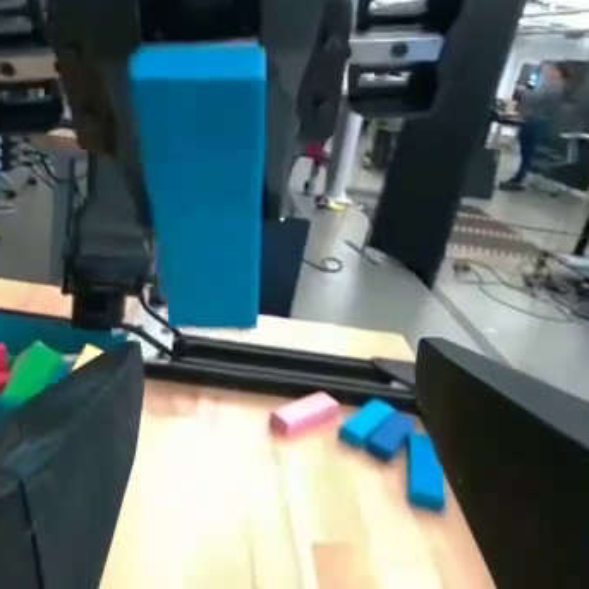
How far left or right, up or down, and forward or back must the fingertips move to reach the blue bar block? left by 0.7 inches, up by 1.2 inches and forward by 1.8 inches
